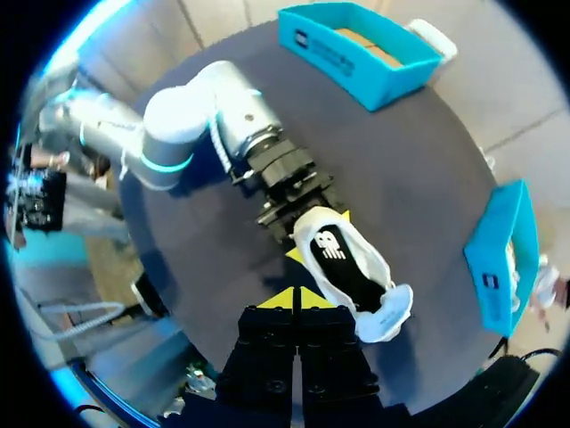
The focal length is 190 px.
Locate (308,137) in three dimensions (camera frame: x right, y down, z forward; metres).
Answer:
(0.022, -0.164, 0.353)

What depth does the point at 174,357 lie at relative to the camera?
0.415 meters

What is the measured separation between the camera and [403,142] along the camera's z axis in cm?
35.5

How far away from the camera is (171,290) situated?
1.043 feet

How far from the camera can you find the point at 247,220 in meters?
0.336

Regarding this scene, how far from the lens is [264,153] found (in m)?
0.240

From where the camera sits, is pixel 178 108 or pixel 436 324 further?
pixel 436 324

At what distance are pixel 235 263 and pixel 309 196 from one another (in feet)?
0.593

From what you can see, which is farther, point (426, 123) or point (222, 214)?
point (426, 123)

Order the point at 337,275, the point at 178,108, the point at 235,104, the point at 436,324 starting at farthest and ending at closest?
the point at 436,324, the point at 337,275, the point at 235,104, the point at 178,108

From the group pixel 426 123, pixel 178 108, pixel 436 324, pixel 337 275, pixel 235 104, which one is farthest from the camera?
pixel 426 123

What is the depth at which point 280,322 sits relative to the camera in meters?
0.075

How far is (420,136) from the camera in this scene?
359 mm

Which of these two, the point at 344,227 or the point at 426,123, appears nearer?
the point at 344,227

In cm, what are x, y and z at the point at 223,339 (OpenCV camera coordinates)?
(-15.5, 24.9, 31.0)

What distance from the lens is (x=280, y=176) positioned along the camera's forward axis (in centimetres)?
20.7

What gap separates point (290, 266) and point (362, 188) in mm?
198

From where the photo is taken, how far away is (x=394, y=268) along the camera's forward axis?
328mm

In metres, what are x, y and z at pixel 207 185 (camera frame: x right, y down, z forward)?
(-0.179, -0.067, 0.341)

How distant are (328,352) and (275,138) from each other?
266 mm

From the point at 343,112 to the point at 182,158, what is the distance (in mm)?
336

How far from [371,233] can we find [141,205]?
0.521 meters

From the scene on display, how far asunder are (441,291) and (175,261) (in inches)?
23.55
